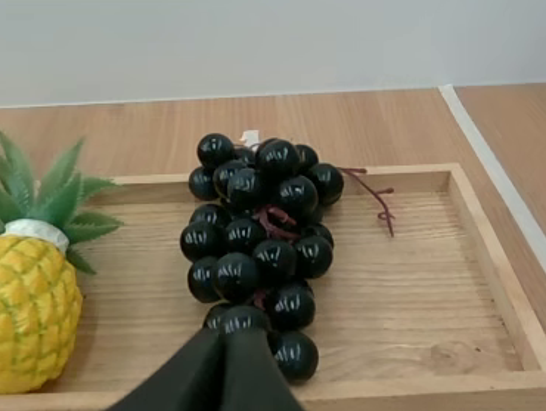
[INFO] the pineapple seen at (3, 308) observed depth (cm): 22
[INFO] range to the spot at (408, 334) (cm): 26
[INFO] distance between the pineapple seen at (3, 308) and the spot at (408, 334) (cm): 17
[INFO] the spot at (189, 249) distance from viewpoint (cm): 27
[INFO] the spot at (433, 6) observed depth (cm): 44
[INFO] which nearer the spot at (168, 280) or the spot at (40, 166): spot at (168, 280)
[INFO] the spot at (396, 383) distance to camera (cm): 23
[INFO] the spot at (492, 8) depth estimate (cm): 44
